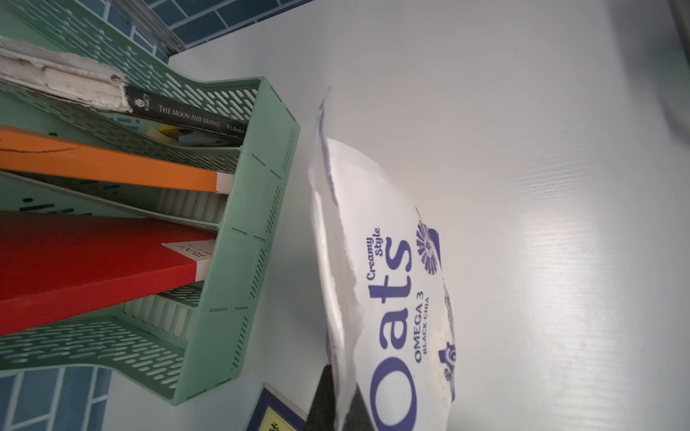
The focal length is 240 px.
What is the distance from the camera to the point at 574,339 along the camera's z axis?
0.212m

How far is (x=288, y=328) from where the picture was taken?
292mm

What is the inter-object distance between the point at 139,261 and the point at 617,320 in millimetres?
410

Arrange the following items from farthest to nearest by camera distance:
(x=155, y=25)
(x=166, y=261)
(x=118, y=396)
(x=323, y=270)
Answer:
(x=155, y=25) > (x=118, y=396) > (x=166, y=261) > (x=323, y=270)

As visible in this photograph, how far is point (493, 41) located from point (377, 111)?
0.149 metres

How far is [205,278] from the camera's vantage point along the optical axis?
0.784 feet

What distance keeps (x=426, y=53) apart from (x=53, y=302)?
1.359 ft

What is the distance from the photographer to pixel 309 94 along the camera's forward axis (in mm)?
357

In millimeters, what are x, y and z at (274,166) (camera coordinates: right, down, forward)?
(-76, -71, 288)

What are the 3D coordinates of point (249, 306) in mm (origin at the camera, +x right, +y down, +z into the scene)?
(-105, 85, 292)

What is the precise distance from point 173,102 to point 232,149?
74mm

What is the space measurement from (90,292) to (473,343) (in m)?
0.310

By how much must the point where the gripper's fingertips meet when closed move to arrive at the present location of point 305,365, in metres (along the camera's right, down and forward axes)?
(-0.037, 0.093, 0.182)

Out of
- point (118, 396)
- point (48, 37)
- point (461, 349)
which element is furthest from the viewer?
point (118, 396)

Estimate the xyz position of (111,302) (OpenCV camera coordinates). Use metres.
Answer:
(-0.158, 0.047, 0.170)

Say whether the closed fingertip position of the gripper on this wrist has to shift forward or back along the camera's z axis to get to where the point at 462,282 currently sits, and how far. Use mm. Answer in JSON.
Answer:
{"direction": "forward", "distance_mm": 151}

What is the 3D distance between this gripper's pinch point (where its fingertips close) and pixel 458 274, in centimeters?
19.8

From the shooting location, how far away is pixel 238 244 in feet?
0.837

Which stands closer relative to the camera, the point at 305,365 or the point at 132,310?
the point at 305,365

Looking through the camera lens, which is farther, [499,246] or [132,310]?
[132,310]

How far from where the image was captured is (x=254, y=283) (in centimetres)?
29.2

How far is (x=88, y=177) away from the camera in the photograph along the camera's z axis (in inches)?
6.11

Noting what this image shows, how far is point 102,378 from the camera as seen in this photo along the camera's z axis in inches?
14.70

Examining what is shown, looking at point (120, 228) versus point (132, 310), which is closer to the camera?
point (120, 228)

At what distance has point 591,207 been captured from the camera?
8.91 inches

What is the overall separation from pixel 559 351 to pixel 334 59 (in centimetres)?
41.5

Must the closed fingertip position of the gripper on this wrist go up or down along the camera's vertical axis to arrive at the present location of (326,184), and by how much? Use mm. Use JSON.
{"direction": "up", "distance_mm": 64}
